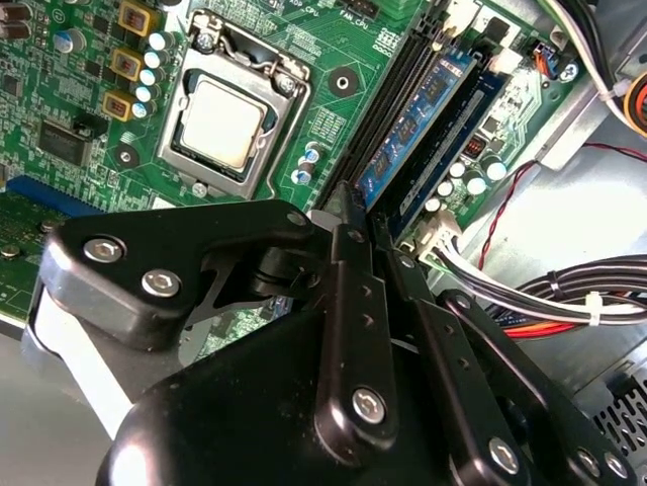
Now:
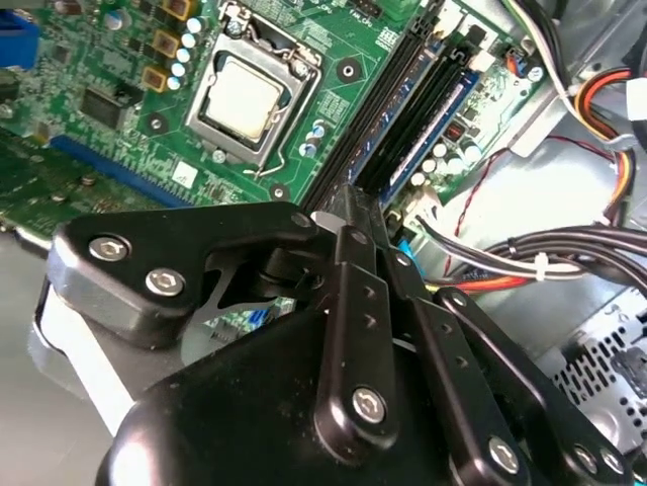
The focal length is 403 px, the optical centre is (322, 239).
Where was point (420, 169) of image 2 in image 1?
[435, 194]
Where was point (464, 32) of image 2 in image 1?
[480, 28]
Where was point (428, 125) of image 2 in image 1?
[442, 141]
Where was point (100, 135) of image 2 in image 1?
[64, 173]
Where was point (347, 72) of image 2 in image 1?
[341, 84]
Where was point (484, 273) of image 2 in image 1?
[521, 318]
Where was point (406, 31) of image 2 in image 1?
[410, 32]
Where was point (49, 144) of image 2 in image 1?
[5, 187]
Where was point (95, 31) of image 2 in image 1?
[46, 56]
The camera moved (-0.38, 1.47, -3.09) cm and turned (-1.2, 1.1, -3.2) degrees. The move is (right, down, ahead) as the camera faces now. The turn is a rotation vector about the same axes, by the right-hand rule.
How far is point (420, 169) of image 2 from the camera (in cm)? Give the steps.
Same point in image 1: (435, 194)
Lens distortion: small
With the camera's turn undone = (435, 194) rotated by (1.2, -1.1, 3.2) degrees = (430, 192)
Parallax in y = 192 − 169 = 23 px
Pixels from centre = 192 − 239 = -47 px
Depth = (focal length × move down − pixels from centre × move ahead) ÷ parallax = (403 × 1.47 − (-47) × (-3.09)) ÷ 23 = (592.41 − 145.23) ÷ 23 = 447.18 ÷ 23 = 19.4 cm
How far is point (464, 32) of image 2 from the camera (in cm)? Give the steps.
Same point in image 1: (480, 28)
Lens distortion: small
With the camera's turn undone = (480, 28) rotated by (1.2, -1.1, 3.2) degrees = (485, 28)
Parallax in x = 485 − 464 = 21 px
Pixels from centre = 485 − 322 = 163 px
Depth = (focal length × move right − pixels from centre × move ahead) ÷ parallax = (403 × (-0.38) − 163 × (-3.09)) ÷ 21 = (-153.14 − (-503.67)) ÷ 21 = 350.53 ÷ 21 = 16.7 cm
